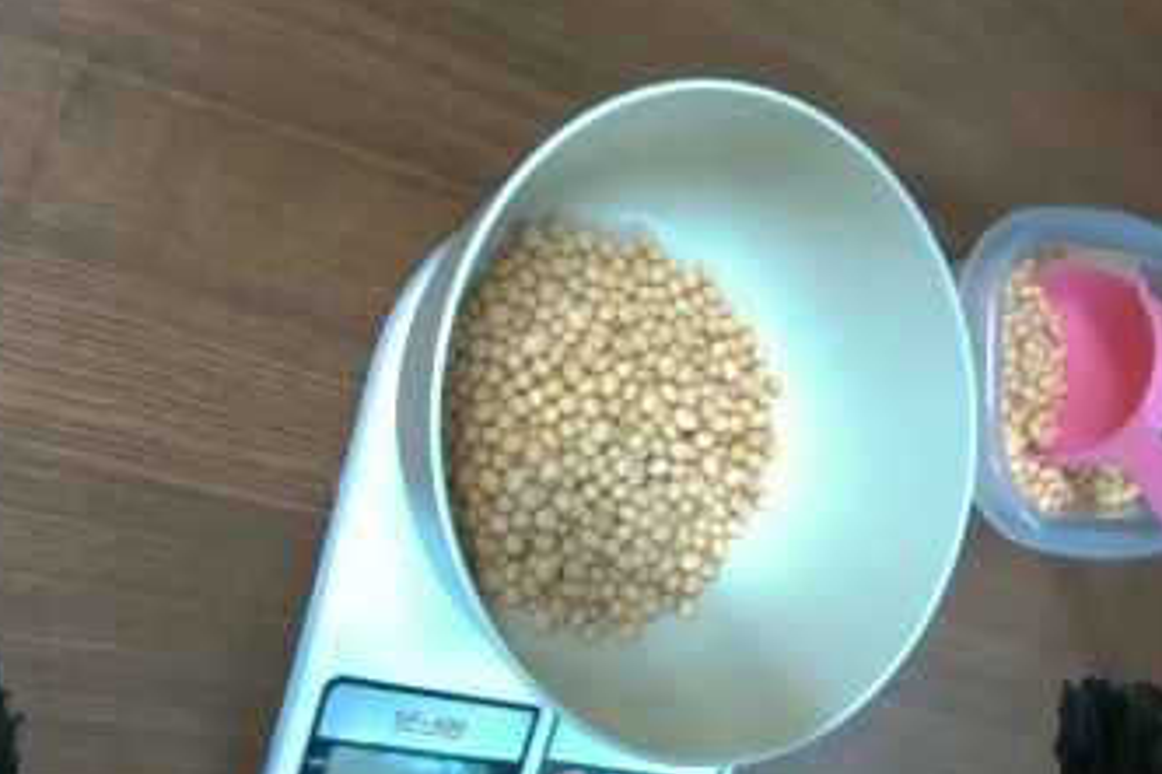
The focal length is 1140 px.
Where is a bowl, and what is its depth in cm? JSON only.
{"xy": [698, 159], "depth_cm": 31.4}
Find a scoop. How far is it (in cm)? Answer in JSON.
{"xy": [1128, 376], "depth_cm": 38.9}
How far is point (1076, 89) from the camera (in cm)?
51.7
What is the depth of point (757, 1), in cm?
42.8
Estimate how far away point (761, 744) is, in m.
0.28
